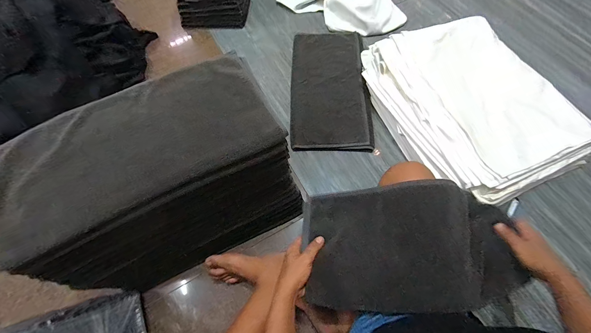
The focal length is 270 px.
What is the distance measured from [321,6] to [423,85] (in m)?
0.598

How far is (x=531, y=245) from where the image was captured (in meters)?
0.519

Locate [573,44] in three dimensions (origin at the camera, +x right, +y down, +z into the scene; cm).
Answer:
(104.1, -45.6, 99.2)

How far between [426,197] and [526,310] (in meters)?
0.367

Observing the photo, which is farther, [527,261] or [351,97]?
[351,97]

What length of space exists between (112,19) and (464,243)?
1289mm

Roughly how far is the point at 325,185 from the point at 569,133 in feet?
2.235

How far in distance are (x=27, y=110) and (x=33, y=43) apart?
204 millimetres

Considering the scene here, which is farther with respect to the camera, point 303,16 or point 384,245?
point 303,16

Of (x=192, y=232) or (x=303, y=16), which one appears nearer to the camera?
(x=192, y=232)

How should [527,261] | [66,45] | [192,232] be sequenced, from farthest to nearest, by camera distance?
[66,45] → [192,232] → [527,261]

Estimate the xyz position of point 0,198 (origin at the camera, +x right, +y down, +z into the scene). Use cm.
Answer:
(-47.9, 5.2, 43.1)

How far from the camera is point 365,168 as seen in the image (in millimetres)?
798

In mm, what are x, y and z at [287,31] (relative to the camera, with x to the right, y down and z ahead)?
(-33, -553, 1090)

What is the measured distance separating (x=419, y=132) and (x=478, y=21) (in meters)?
0.516

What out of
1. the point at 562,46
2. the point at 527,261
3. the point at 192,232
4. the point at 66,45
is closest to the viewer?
the point at 527,261

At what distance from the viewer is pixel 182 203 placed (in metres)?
0.649

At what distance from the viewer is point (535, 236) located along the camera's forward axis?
21.27 inches

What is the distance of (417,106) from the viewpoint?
2.481ft

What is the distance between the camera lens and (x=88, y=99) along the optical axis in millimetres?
879

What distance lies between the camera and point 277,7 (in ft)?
3.751

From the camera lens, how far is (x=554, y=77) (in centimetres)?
96.0

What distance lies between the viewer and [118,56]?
948 mm
